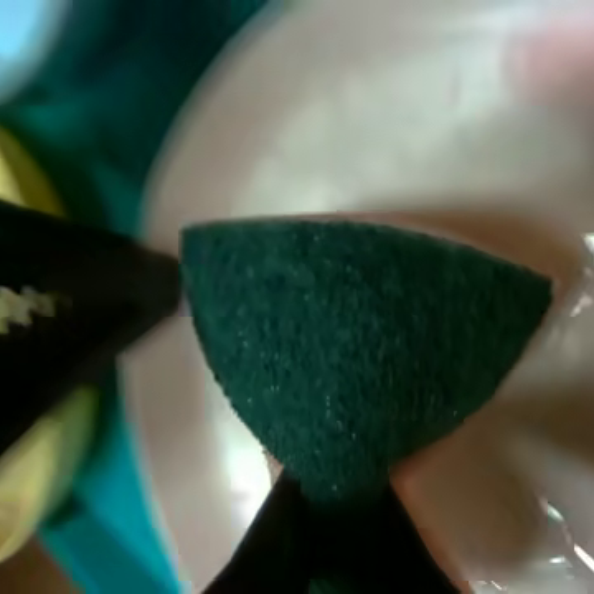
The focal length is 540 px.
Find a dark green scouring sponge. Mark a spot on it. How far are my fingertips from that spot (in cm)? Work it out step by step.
Where the fingertips would meet: pixel (330, 491), depth: about 9.5 cm
Dark green scouring sponge: pixel (367, 322), depth: about 7.3 cm
Forward = object depth - fingertip depth = 7.3 - 9.5 = -2.2 cm
Right of the fingertips: about 0.5 cm
Down from the fingertips: about -3.1 cm
Straight-line distance = sqrt(forward^2 + right^2 + down^2) = sqrt((-2.2)^2 + 0.5^2 + (-3.1)^2) = 3.8 cm
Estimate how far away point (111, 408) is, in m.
0.191
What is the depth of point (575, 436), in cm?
10.2
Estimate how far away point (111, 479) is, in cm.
19.9
